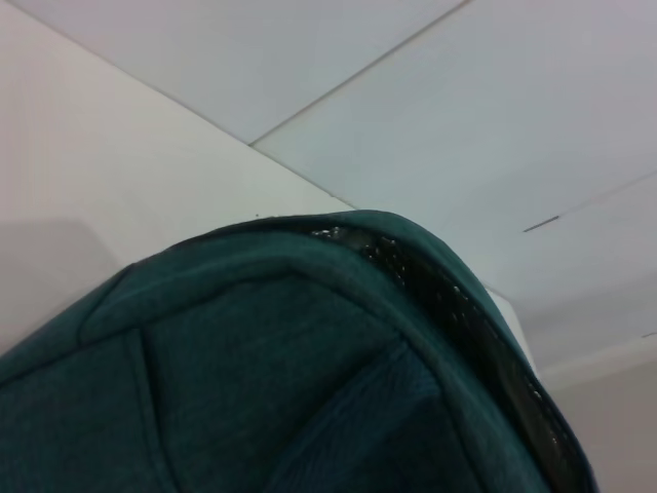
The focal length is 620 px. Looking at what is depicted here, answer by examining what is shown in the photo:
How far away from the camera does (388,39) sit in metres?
0.430

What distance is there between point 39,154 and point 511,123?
1.250 feet

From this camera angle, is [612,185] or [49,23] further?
[612,185]

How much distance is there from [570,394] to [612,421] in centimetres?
10.5

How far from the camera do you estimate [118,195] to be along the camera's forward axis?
355mm

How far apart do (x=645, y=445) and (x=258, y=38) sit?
136.9 centimetres

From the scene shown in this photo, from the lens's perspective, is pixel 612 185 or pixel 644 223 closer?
pixel 612 185

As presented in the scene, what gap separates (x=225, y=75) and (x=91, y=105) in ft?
0.326

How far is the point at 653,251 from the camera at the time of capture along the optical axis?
0.856 meters

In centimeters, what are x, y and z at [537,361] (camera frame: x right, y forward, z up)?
(43.4, 126.7, -22.5)

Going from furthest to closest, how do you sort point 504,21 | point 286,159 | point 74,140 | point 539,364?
1. point 539,364
2. point 286,159
3. point 504,21
4. point 74,140

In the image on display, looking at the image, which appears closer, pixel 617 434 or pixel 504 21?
pixel 504 21

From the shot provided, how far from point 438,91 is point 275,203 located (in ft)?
0.506

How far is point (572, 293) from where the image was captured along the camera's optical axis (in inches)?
37.97

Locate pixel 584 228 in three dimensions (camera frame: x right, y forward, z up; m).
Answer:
(0.315, 0.757, 0.025)

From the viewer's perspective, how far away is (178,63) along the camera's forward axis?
0.415 m

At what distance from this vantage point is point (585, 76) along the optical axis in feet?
1.636

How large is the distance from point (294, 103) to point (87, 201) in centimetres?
19.0

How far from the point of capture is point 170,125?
42.7 centimetres

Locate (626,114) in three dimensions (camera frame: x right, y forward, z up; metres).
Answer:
(0.267, 0.554, 0.118)

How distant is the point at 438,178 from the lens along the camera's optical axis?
0.598 metres

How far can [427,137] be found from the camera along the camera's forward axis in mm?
537

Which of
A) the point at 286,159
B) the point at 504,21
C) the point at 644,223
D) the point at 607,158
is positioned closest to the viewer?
the point at 504,21
